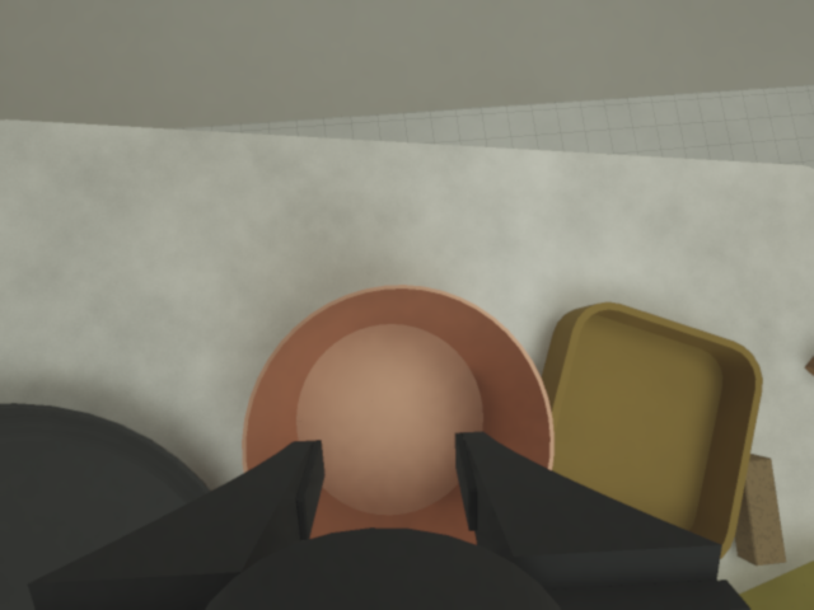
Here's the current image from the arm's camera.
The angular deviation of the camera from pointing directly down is 9°.
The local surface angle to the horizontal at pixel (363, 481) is 0°.
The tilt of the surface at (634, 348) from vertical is 90°.
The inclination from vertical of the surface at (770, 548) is 90°.
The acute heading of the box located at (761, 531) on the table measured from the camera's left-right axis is 86°.
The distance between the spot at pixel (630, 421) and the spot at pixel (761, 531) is 10 centimeters.
